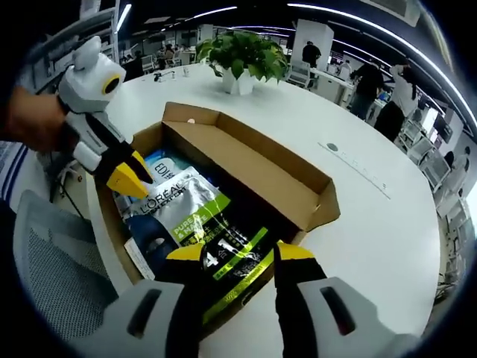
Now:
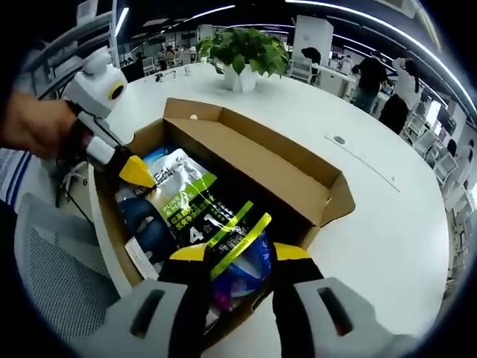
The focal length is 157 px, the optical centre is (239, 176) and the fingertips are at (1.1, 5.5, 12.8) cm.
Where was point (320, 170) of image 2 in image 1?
[312, 177]
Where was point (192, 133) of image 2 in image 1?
[189, 138]
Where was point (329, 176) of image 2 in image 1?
[320, 183]
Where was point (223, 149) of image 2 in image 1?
[218, 154]
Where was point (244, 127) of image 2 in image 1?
[240, 133]
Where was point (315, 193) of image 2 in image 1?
[305, 199]
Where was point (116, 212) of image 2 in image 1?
[115, 214]
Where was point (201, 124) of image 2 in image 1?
[198, 129]
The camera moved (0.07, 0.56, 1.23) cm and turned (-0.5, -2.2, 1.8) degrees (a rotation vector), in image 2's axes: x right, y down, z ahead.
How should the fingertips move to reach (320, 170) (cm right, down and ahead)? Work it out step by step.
Match in image 1: (312, 177)
Lens distortion: small
With the camera's turn undone = (312, 177) rotated by (0.5, 2.2, -1.8) degrees = (319, 173)
Disparity in y = 173 - 170 = 3 px, too small to triangulate
Depth ≈ 24.8 cm
Right of the camera ≈ 14.3 cm
Down from the camera ≈ -1.0 cm
Offset = (right, down, depth) - fingertips = (14.3, -1.0, 24.8) - (1.1, 5.5, 12.8) = (13.2, -6.5, 12.0) cm
If I closed now, would that point be between the fingertips? no
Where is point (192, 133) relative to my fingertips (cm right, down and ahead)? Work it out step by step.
Match in image 1: (189, 138)
Lens distortion: small
With the camera's turn undone = (189, 138) rotated by (0.5, 2.2, -1.8) degrees = (194, 138)
Disparity in y = 138 - 133 = 5 px, too small to triangulate
Depth ≈ 22.3 cm
Right of the camera ≈ -7.0 cm
Down from the camera ≈ -6.4 cm
Offset = (right, down, depth) - fingertips = (-7.0, -6.4, 22.3) - (1.1, 5.5, 12.8) = (-8.1, -11.9, 9.5) cm
If I closed now, would that point be between the fingertips? no
